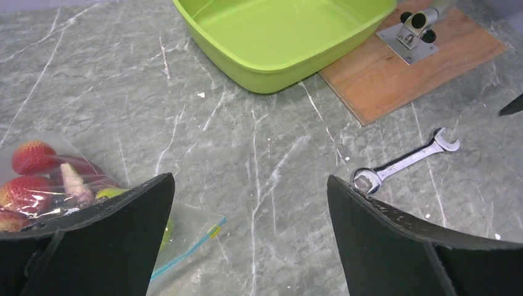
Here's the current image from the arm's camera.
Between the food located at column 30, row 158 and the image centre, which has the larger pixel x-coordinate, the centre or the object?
the centre
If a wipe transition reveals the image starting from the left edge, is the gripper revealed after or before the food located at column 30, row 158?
after
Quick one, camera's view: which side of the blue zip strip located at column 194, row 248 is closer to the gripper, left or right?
right
